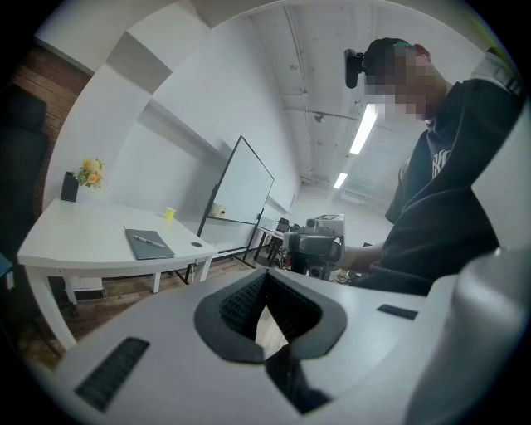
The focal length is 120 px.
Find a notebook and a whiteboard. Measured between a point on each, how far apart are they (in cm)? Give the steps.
Notebook: pixel (152, 252), depth: about 34.1 cm
Whiteboard: pixel (246, 182), depth: about 148.6 cm
Difference in the image plane: about 52.4 cm
Depth difference = 148.6 - 34.1 = 114.5 cm
Distance = sqrt(difference in the image plane^2 + depth difference^2) = sqrt(52.4^2 + 114.5^2) = 125.9 cm
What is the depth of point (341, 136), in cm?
229.7
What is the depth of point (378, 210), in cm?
398.9
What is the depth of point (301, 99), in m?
1.618
